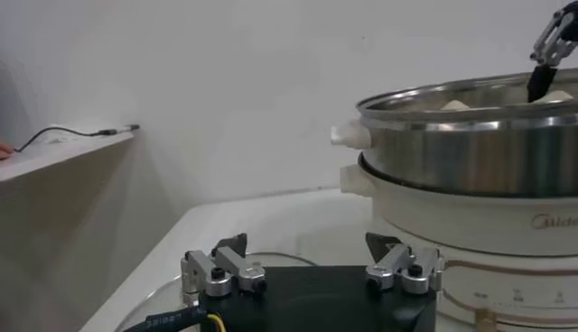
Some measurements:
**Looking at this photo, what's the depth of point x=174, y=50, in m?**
approx. 0.648 metres

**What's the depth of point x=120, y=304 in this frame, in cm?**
approx. 41.9 centimetres

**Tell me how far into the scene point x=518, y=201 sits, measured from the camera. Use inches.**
approx. 9.0 inches

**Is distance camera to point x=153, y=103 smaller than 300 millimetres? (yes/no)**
no

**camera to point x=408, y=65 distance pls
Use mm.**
approx. 622 millimetres

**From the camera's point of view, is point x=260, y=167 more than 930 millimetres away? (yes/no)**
no

